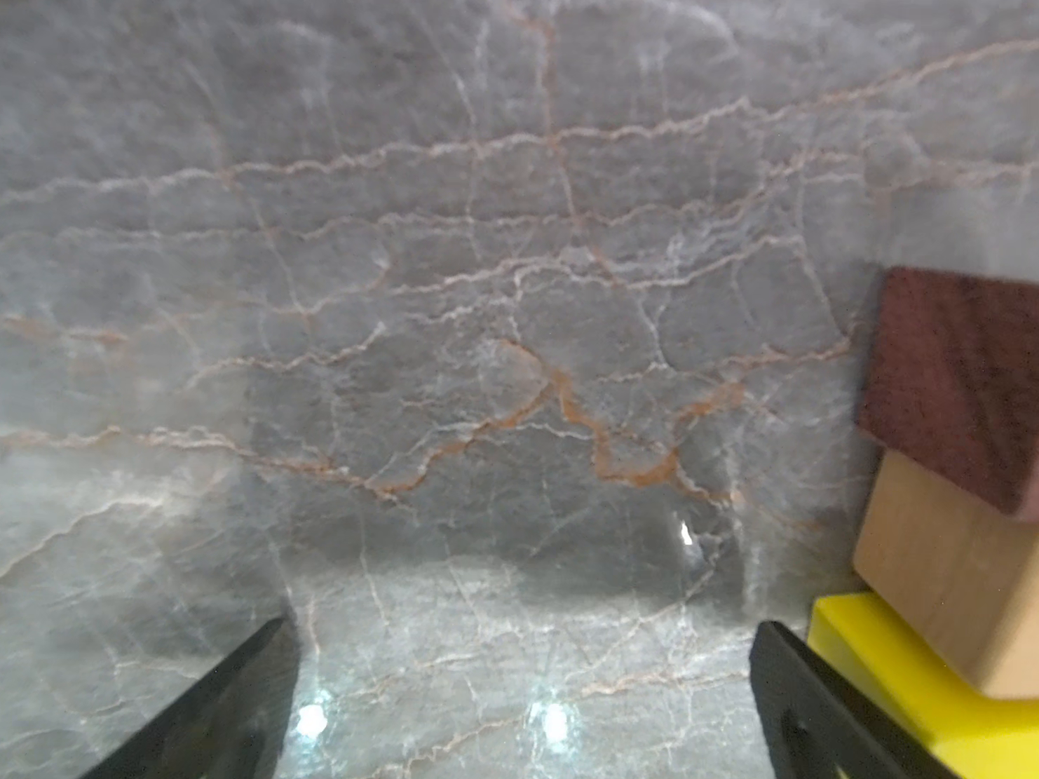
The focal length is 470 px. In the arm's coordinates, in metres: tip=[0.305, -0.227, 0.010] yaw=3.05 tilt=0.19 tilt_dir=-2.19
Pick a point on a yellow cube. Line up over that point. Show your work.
Yellow cube: at (1031, 750)
Where the gripper would land: (516, 635)
Gap right in the image ≈ 0.076 m
Gap up in the image ≈ 0.003 m
Image right, in the arm's axes = (cos(yaw), sin(yaw)) = (cos(3.05), sin(3.05)) = (-0.996, 0.091)
Image up, in the arm's axes = (-sin(yaw), cos(yaw)) = (-0.091, -0.996)
Move = gap right × image right + gap up × image up = 0.076 × (-0.996, 0.091) + 0.003 × (-0.091, -0.996) = (-0.076, 0.004) m
Goal = tip + move = (0.305, -0.227) + (-0.076, 0.004) = (0.229, -0.223) m
Length of the move = √((-0.076)² + 0.004²) = 0.076 m
Already lined up (within 0.02 m)? 0.076 ≥ 0.02, so no
